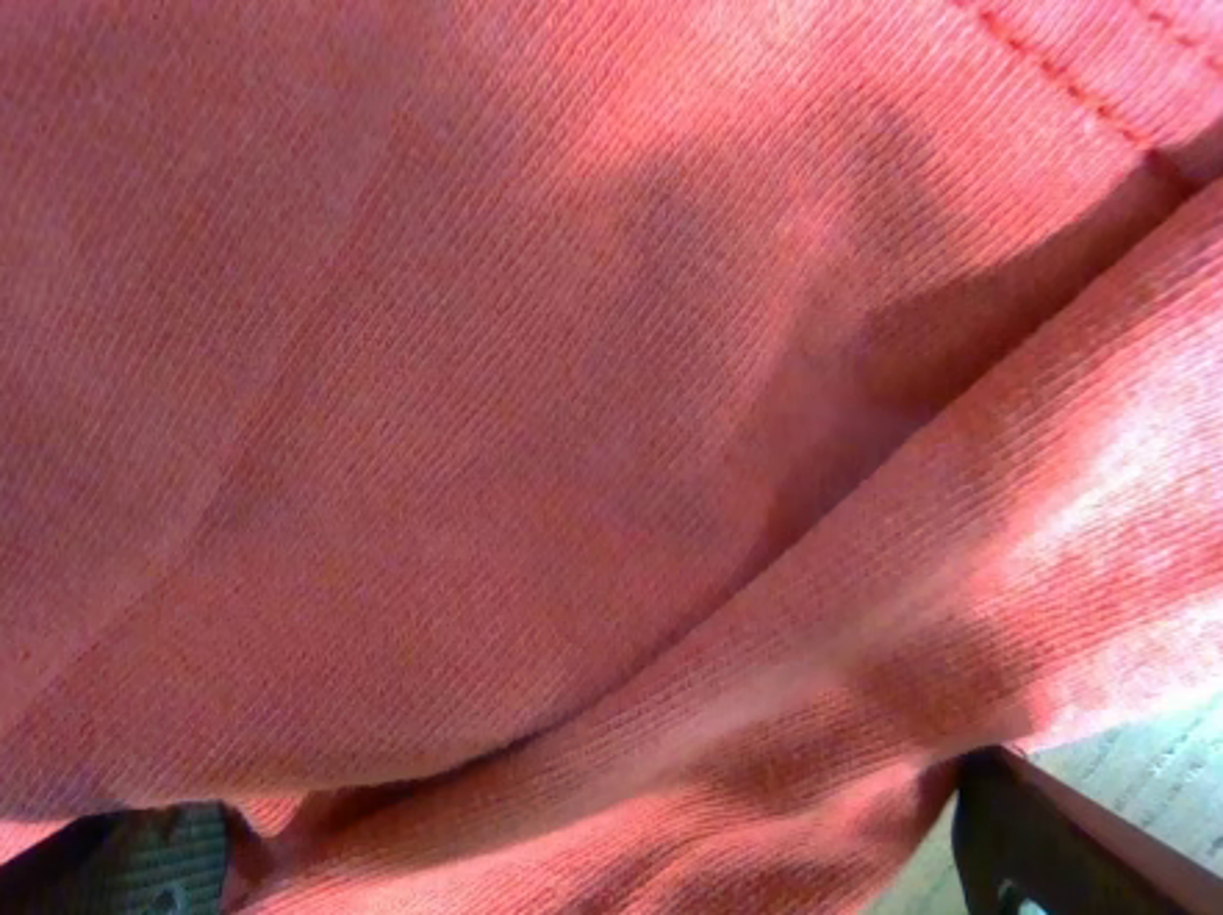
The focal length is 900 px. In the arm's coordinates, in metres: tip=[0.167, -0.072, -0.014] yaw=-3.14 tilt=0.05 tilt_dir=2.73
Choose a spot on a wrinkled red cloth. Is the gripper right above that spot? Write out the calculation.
Wrinkled red cloth: at (508, 428)
Spot straight below the gripper: (580, 825)
Gap right in the picture: about -0.007 m
Gap up in the picture: about 0.043 m
Picture right, in the arm's axes = (cos(yaw), sin(yaw)) = (cos(-3.14), sin(-3.14)) = (-1.000, -0.002)
Picture up, in the arm's axes = (-sin(yaw), cos(yaw)) = (0.002, -1.000)
Move = gap right * picture right + gap up * picture up = -0.007 * (-1.000, -0.002) + 0.043 * (0.002, -1.000) = (0.007, -0.043) m
Target = tip + move = (0.167, -0.072) + (0.007, -0.043) = (0.174, -0.115) m
Distance to move = sqrt(0.007^2 + (-0.043)^2) = 0.044 m
Lined up (within 0.02 m)? 0.044 >= 0.02, so no
